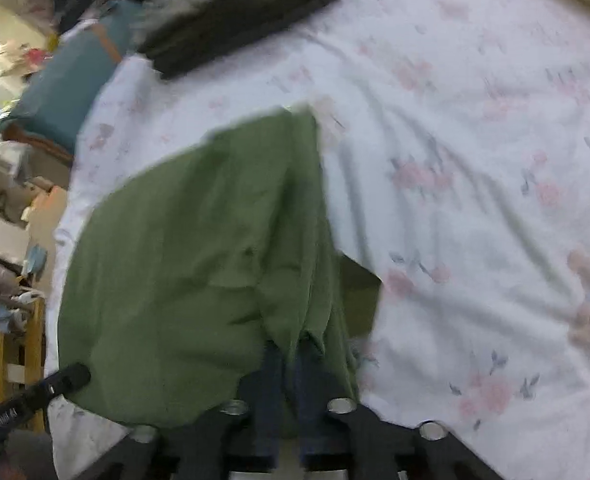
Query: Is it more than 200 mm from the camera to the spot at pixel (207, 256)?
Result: no
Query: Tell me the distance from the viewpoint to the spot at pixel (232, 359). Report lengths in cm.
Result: That's 14.4 cm.
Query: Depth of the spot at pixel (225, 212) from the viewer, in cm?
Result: Looks like 18.1 cm.
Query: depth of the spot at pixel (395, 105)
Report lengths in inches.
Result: Around 8.8 in.
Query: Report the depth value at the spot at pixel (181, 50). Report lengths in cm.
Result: Depth: 36.5 cm.
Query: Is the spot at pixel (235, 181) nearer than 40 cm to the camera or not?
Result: yes
